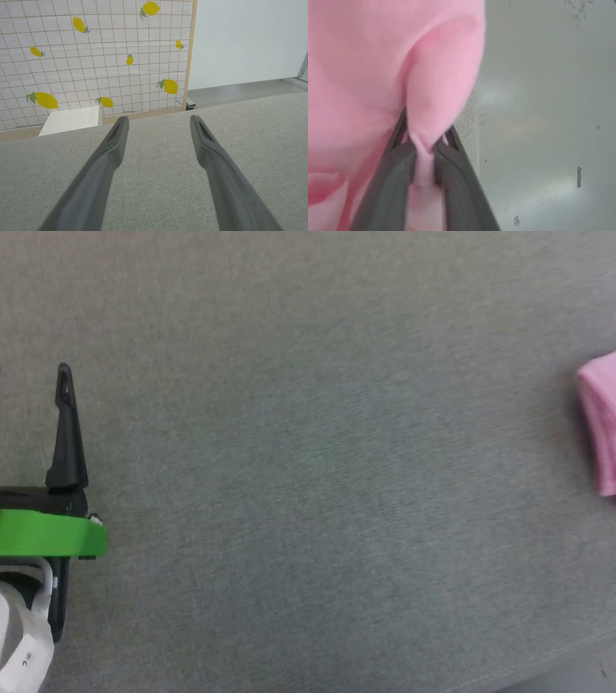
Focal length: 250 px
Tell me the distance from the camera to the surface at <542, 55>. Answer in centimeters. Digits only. 78.7
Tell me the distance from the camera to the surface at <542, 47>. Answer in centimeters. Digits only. 78.5
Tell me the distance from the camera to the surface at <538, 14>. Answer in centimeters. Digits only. 76.9
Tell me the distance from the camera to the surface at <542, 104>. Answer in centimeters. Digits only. 80.2
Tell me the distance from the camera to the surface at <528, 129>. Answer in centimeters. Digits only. 78.2
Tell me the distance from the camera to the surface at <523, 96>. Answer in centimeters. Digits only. 76.0
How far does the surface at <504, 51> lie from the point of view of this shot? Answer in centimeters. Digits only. 71.0
